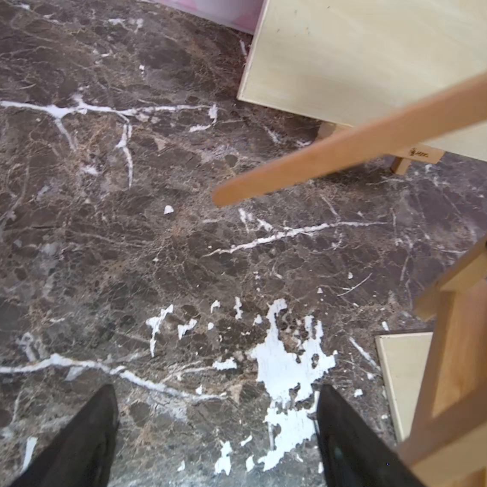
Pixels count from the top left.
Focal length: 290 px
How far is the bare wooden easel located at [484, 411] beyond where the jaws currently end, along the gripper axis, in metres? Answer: 0.011 metres
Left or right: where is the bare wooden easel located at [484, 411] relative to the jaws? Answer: Right
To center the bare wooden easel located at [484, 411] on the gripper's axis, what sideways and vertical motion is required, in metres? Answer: Right: 0.108 metres / down: 0.024 metres
